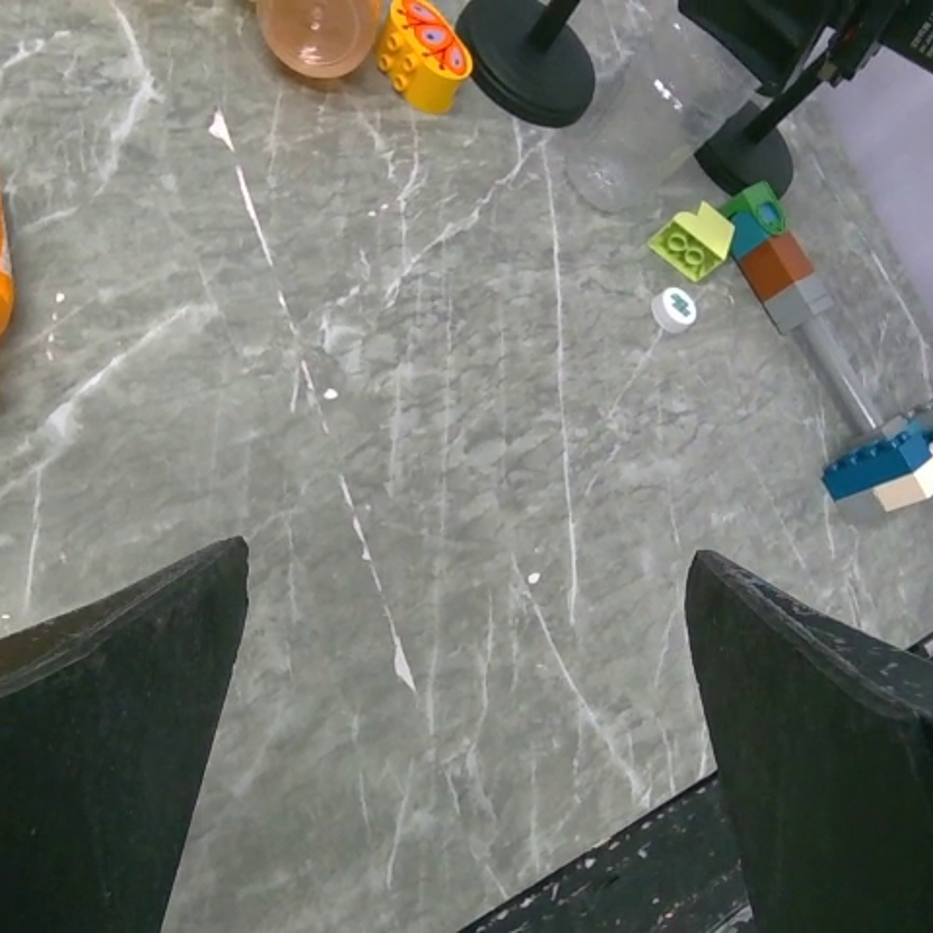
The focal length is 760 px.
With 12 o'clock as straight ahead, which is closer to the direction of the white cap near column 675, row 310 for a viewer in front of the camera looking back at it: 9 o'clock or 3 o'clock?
9 o'clock
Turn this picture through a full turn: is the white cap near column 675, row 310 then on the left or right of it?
right
